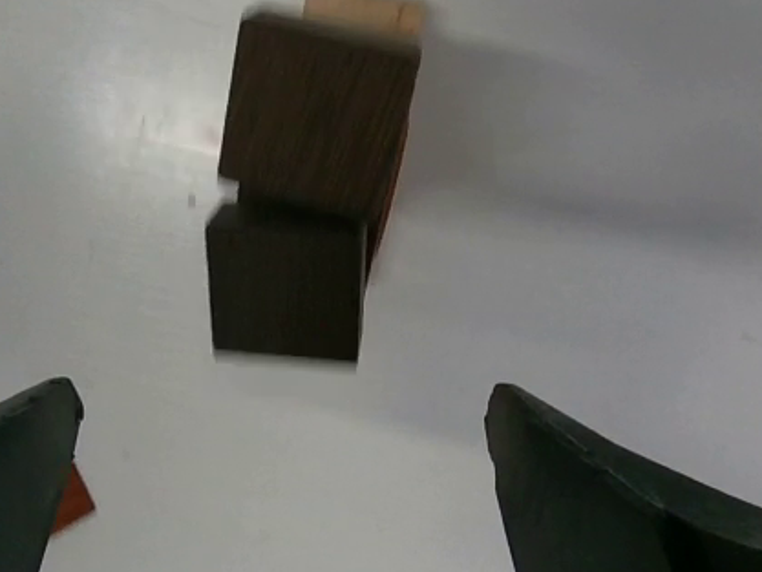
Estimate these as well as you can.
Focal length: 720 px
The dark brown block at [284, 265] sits 13.4cm from the camera.
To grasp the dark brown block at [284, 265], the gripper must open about 2.9cm.
